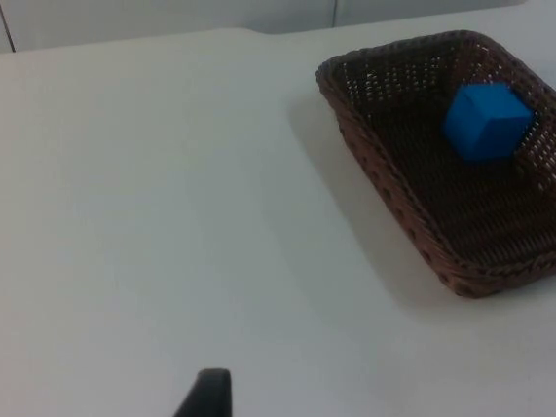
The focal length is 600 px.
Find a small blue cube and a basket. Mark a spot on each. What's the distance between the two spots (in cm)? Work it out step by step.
Small blue cube: pixel (488, 121), depth ≈ 52.9 cm
Basket: pixel (479, 221), depth ≈ 52.4 cm
Offset across the image ≈ 8.9 cm
Depth offset = 52.9 - 52.4 = 0.5 cm
Straight-line distance = √(offset across the image² + depth offset²) = √(8.9² + 0.5²) = 8.9 cm
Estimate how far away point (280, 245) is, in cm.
51.7
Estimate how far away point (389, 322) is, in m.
0.466
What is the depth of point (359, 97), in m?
0.605
